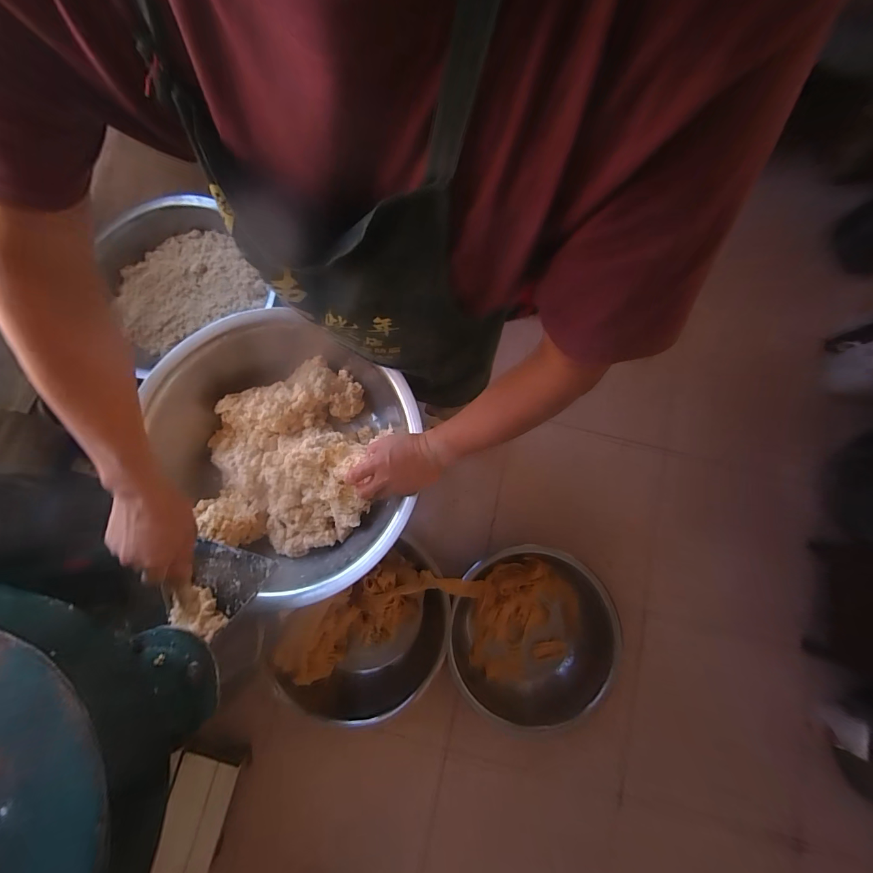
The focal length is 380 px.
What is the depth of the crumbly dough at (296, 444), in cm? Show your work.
Edges: (307, 360), (307, 554)
Physical size ≈ 34.1 cm
Apparent size = 554 - 360 = 194 px
Distance from the camera = focal length · physical size / apparent size = 380 · 34.1 / 194 = 66.8 cm
